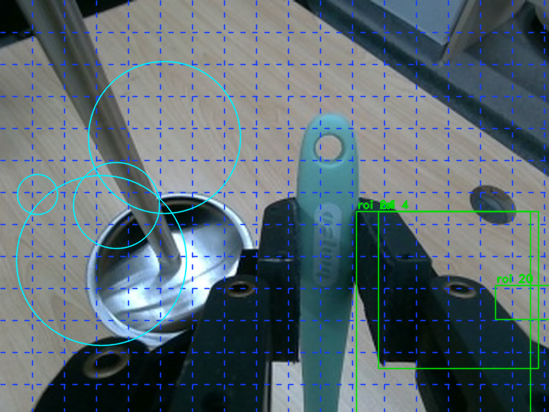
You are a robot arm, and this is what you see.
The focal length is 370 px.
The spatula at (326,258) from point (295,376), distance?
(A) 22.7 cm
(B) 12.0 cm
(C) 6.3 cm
(A)
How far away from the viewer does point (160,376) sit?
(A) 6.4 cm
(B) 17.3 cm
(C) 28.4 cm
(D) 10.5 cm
(A)
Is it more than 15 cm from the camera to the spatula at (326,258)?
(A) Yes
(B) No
(B)
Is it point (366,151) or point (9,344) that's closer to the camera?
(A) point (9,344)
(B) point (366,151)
(A)
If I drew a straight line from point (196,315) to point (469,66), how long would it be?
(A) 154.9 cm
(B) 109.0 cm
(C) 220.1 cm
(A)
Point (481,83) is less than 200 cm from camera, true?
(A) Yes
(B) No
(A)
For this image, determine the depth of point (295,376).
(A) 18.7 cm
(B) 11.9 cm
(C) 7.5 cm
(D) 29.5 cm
(D)
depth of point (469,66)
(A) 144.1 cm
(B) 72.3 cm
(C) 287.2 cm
(A)
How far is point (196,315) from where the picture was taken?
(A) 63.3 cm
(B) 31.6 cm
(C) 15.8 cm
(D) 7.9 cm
(B)
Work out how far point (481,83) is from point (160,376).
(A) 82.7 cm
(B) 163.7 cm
(B)
